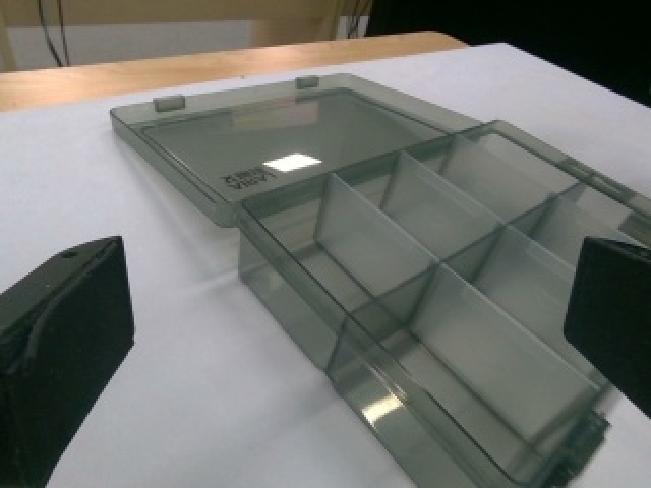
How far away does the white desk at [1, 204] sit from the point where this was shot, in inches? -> approx. 7.9 in
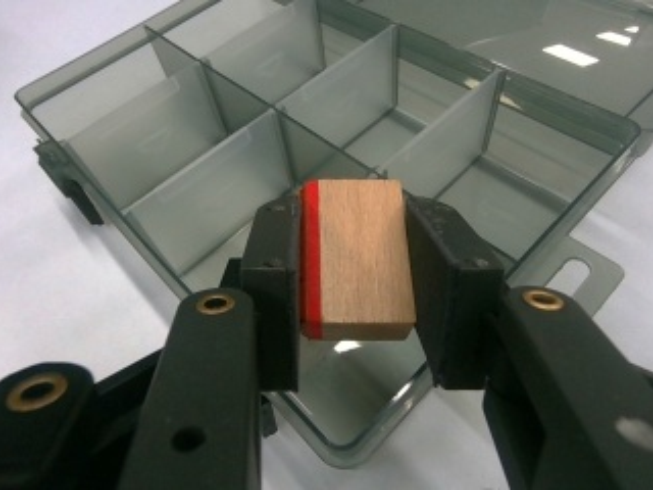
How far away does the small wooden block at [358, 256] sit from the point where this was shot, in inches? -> approx. 3.8 in
